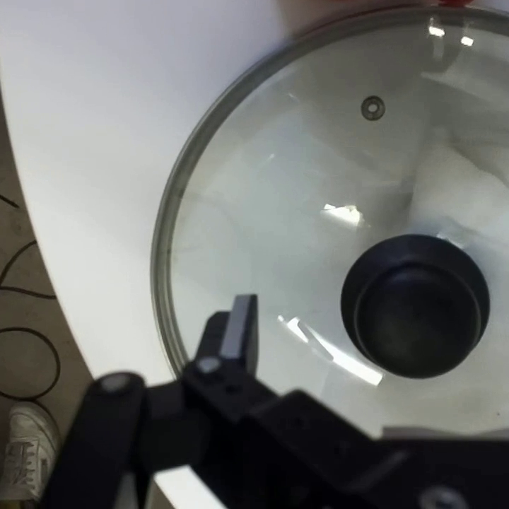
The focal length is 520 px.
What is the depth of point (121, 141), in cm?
26.5
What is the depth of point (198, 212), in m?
0.26
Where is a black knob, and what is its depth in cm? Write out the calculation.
Position in the image: (414, 294)
Endpoints: (352, 266), (477, 342)
Size in the image = √((477 - 352)² + (342 - 266)²) = 146 px
Physical size ≈ 5.8 cm
Depth = focal length · physical size / size in the image = 520 · 5.8 / 146 = 20.7 cm
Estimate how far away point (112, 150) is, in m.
0.27
